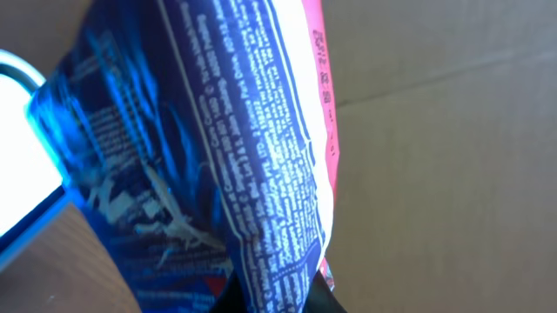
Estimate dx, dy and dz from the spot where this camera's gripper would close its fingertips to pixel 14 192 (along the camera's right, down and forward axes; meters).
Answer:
(-0.133, -0.016, 0.048)

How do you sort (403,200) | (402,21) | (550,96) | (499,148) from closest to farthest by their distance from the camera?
(402,21) < (550,96) < (499,148) < (403,200)

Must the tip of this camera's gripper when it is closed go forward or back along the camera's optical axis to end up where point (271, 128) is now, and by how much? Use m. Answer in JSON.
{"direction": "back", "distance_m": 0.031}

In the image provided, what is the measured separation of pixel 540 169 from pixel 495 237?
9.5cm

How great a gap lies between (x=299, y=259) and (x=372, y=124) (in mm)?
206

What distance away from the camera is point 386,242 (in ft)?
1.088

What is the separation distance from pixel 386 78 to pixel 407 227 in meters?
0.178

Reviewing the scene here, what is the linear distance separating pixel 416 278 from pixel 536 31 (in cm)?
30.1

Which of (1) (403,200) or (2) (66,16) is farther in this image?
(1) (403,200)

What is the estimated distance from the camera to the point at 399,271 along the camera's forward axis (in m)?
0.362

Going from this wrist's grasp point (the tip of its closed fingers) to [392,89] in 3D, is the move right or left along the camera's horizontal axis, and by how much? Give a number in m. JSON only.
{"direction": "right", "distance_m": 0.096}

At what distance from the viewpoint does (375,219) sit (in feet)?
1.026

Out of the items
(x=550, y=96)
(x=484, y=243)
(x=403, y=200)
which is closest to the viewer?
(x=550, y=96)

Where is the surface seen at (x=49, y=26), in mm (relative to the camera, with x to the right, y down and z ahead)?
(-170, -97, 210)

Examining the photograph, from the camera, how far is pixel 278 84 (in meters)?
0.064

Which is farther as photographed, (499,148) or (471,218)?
(471,218)

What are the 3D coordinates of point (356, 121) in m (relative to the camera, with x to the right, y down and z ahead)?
(0.071, -0.030, 0.248)

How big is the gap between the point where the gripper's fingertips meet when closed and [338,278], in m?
0.326

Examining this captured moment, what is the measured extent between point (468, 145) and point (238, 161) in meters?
0.264

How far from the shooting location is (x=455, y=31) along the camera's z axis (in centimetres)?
20.3

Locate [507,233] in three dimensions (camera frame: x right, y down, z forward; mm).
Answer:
(258, 87, 310)

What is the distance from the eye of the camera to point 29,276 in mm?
202

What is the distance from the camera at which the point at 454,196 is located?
285 millimetres

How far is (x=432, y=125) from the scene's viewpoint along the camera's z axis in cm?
24.5

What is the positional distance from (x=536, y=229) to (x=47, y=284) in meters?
0.467

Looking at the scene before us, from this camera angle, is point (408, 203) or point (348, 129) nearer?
point (348, 129)

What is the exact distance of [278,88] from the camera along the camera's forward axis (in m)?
0.064
